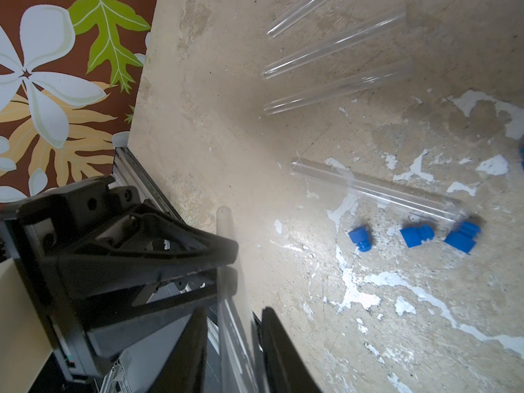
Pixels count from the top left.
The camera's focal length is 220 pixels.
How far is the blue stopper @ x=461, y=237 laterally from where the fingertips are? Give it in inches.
7in right

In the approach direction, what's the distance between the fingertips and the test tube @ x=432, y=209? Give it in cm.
about 10cm

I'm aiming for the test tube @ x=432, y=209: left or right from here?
right

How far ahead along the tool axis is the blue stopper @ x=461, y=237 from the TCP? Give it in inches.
about 3in

